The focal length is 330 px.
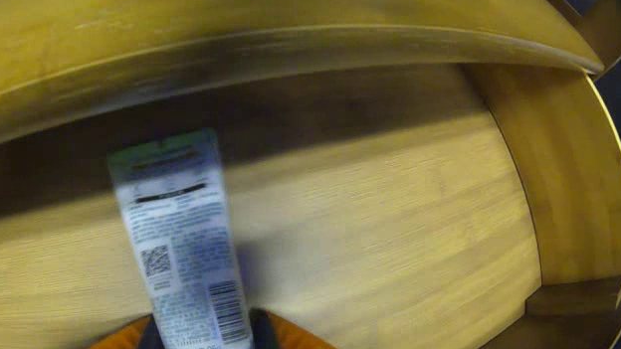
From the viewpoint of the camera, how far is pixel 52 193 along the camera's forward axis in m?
0.109

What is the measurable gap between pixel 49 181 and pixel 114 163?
0.130 feet

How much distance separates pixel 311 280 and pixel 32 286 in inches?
5.17

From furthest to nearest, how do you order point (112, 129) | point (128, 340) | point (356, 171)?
1. point (356, 171)
2. point (112, 129)
3. point (128, 340)

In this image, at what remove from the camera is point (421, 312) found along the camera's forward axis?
0.159 metres

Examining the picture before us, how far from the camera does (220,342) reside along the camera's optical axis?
103 millimetres

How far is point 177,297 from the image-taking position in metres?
0.102

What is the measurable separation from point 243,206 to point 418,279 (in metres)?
0.103

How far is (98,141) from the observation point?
0.119 meters

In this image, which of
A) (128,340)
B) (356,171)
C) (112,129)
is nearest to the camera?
(128,340)

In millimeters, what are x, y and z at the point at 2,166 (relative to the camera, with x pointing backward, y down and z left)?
(-101, -8, 140)

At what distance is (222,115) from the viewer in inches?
5.50

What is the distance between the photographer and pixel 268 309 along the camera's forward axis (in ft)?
0.437

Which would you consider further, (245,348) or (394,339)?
(394,339)

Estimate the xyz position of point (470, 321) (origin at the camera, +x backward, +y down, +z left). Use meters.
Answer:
(-0.170, 0.099, -0.111)

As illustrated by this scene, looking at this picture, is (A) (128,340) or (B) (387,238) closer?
(A) (128,340)

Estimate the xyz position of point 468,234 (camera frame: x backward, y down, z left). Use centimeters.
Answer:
(-17.4, 3.6, -9.6)

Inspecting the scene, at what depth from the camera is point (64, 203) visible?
11.0 centimetres

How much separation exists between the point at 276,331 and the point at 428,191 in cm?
11.1

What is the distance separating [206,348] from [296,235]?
0.220 ft

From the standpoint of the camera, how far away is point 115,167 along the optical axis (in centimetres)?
10.8

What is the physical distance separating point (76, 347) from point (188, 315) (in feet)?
0.223
